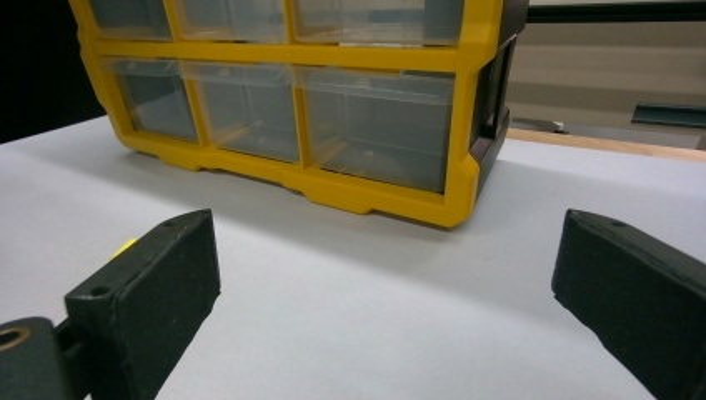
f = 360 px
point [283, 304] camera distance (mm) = 202
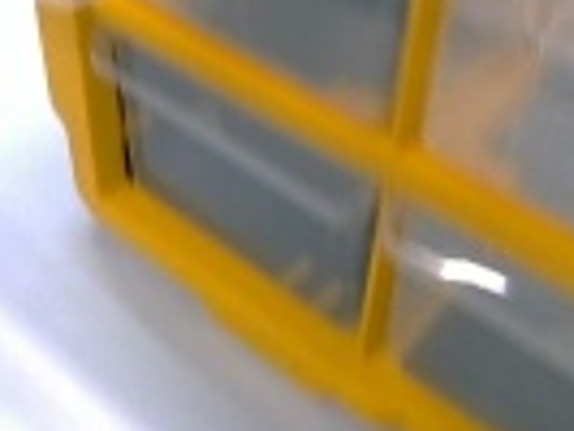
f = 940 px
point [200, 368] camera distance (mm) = 344
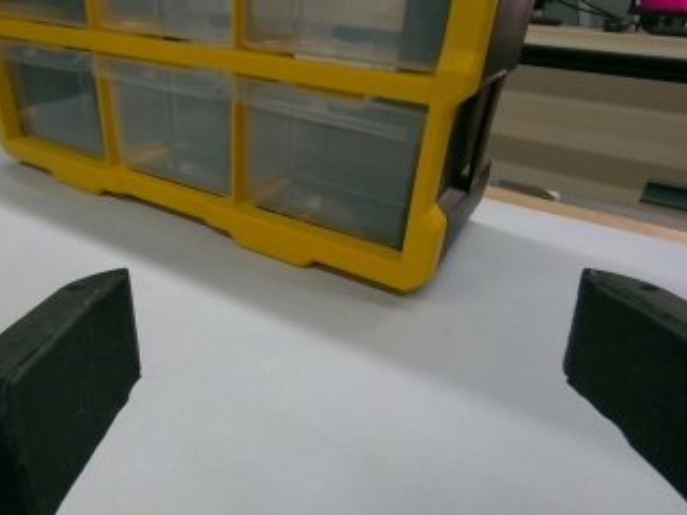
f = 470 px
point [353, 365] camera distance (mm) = 217
